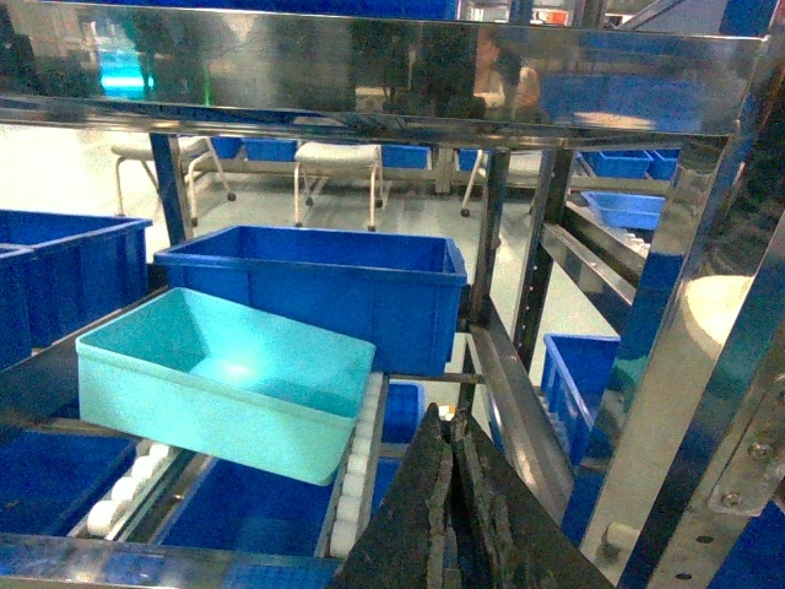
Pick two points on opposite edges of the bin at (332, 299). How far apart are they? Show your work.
Actual span: about 41.8 cm
Endpoints: (192, 289), (457, 308)
Span in the image = sqrt((457 - 192)^2 + (308 - 289)^2) = 266 px
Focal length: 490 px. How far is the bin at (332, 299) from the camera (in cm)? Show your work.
Distance from the camera = focal length * actual span / span in the image = 490 * 41.8 / 266 = 77.0 cm
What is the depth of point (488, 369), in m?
0.823
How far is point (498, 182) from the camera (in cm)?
98.6
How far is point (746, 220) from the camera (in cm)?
22.6
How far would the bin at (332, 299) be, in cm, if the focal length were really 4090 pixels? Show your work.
Distance from the camera = focal length * actual span / span in the image = 4090 * 41.8 / 266 = 642.7 cm
